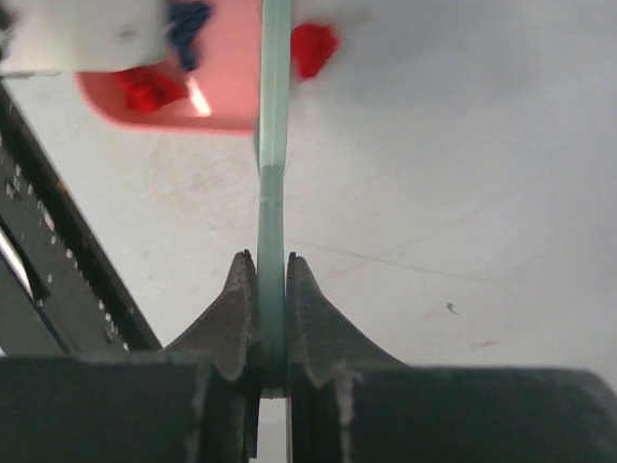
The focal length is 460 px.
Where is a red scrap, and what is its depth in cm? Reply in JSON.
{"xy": [314, 47], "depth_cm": 30.6}
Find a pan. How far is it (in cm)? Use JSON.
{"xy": [198, 81], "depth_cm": 33.9}
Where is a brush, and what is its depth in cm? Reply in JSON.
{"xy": [274, 81], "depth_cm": 15.2}
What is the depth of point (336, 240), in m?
0.372
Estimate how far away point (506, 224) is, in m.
0.353
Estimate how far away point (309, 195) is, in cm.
36.2
